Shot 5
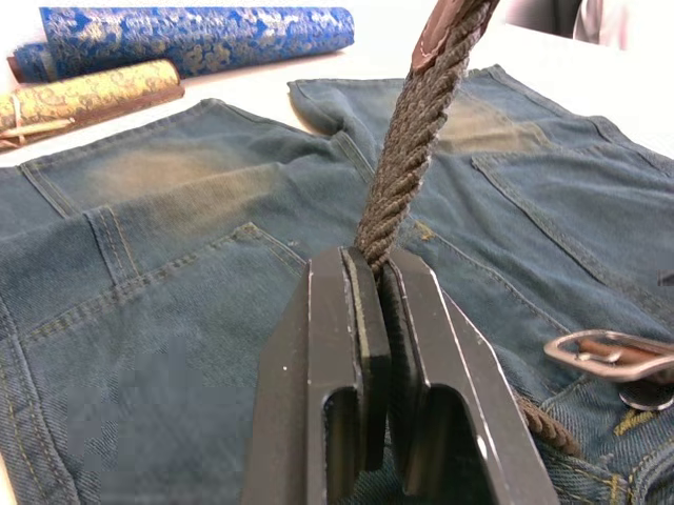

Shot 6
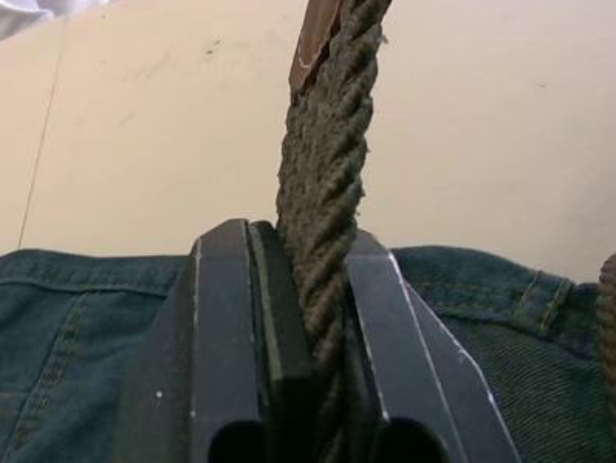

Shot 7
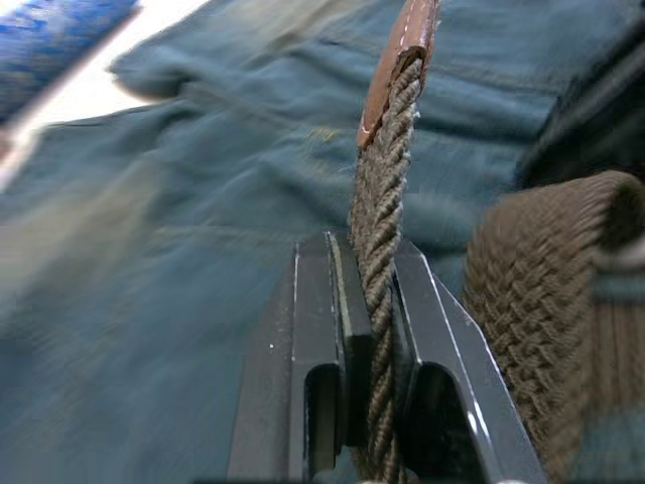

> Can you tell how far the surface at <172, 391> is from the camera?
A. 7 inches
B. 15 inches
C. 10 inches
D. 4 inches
A
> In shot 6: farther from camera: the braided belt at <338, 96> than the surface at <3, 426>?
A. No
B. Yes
A
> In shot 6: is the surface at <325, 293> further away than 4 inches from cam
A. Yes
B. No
B
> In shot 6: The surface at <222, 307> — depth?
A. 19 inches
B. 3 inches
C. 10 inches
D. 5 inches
B
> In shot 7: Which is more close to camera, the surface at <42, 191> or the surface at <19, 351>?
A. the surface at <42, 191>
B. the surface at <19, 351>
B
